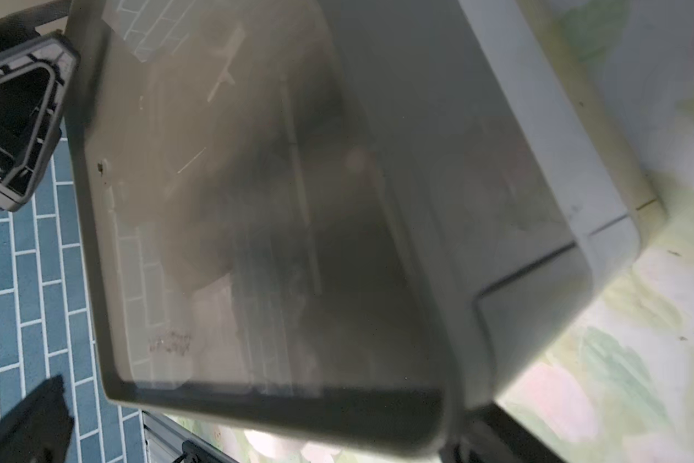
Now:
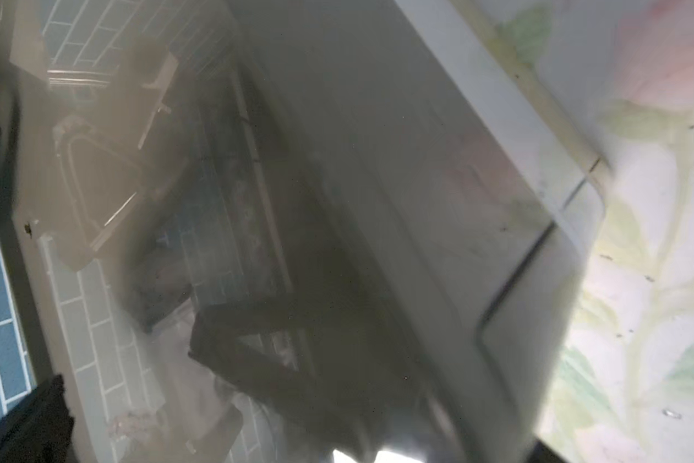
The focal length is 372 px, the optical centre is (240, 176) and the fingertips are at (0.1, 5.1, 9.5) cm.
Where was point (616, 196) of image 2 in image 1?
[689, 189]
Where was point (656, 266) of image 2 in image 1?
out of view
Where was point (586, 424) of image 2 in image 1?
[637, 432]
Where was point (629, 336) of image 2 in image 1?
out of view
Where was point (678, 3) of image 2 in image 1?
out of view
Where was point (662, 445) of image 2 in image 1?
out of view
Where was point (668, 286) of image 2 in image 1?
out of view
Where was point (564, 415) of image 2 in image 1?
[613, 420]
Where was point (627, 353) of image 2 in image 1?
[690, 358]
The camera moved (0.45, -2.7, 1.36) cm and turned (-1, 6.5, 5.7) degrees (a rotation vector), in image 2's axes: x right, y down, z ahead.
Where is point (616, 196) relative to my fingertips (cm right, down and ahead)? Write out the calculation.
Same point in image 1: (689, 189)
Lens distortion: small
Without the rotation = (689, 189) rotated by (1, -6.5, -5.7) degrees = (597, 144)
Disparity in y = 144 - 196 = -52 px
Pixels from centre = 144 - 176 = -32 px
Depth = (focal length × move down - pixels from centre × move ahead) / disparity = (372 × (-2.7) - (-32) × 1.36) / (-52) = (-1004.4 - (-43.52)) / (-52) = -960.88 / (-52) = 18.5 cm
Right of the camera = (x - centre x) × depth / focal length = (616 - 240) × 18.5 / 372 = 18.7 cm
Down from the camera = (y - centre y) × depth / focal length = (196 - 176) × 18.5 / 372 = 1.0 cm
Offset = (right, down, depth) - fingertips = (18.7, 1.0, 18.5) - (0.1, 5.1, 9.5) = (18.6, -4.1, 9.0) cm
Would closing now pinch that exact spot? no
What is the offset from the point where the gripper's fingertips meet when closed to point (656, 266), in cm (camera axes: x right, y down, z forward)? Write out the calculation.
Same point in image 1: out of view, so can't triangulate
Depth ≈ 17.6 cm
Right of the camera ≈ 19.8 cm
Down from the camera ≈ 4.0 cm
Offset = (right, down, depth) - fingertips = (19.8, 4.0, 17.6) - (0.1, 5.1, 9.5) = (19.7, -1.1, 8.1) cm
Would closing now pinch that exact spot? no
